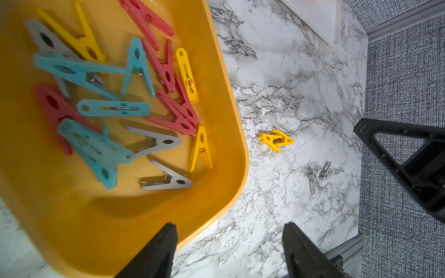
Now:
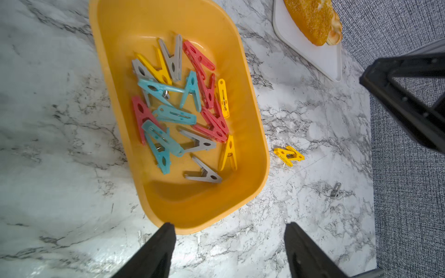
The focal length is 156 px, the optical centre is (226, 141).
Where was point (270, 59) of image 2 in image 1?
[253, 17]
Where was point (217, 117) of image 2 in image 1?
[181, 103]
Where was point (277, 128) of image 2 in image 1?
[263, 109]
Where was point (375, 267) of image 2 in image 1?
[356, 234]
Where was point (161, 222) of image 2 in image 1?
[88, 276]
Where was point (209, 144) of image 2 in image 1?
[171, 142]
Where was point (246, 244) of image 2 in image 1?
[227, 244]
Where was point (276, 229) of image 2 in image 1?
[261, 221]
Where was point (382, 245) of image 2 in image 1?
[364, 214]
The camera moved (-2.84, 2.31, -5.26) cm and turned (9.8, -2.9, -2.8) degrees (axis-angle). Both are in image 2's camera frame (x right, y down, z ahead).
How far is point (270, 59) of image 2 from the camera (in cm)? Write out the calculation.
Match in image 1: (253, 17)
Lens distortion: small, but non-square pixels can throw off triangulation
Estimated depth ≈ 33.4 cm
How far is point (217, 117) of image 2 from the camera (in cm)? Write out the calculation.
Match in image 1: (181, 103)
Lens distortion: small
Corrected for the turn = (181, 103) rotated by (-9.8, 2.9, 2.8) degrees = (192, 129)
Disparity in x = 192 - 217 = -25 px
Pixels from centre = 192 - 226 = -34 px
Depth = (focal length * move right - pixels from centre * move ahead) / disparity = (156 * (-2.84) - (-34) * (-5.26)) / (-25) = (-443.04 - 178.84) / (-25) = -621.88 / (-25) = 24.9 cm
